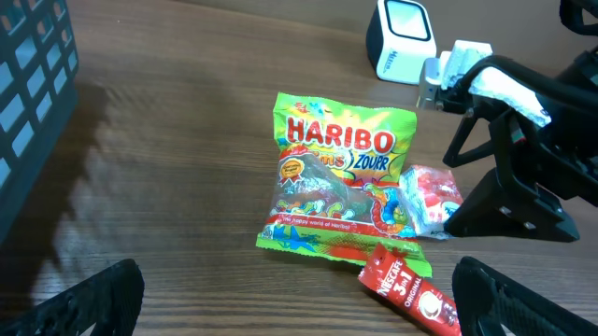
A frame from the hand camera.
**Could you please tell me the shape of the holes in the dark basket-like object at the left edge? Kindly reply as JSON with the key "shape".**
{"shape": "diamond"}

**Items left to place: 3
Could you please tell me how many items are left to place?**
3 items

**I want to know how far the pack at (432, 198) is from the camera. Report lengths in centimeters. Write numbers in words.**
Twenty-eight centimetres.

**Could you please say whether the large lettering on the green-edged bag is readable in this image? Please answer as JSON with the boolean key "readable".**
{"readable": true}

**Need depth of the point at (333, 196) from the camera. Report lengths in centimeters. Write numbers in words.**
Twenty-five centimetres.

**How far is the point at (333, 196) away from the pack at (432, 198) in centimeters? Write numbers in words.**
Ten centimetres.

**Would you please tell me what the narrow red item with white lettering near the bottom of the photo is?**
A Nescafé 3in1 coffee sachet

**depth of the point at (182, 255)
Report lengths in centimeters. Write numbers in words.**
Twenty-three centimetres.

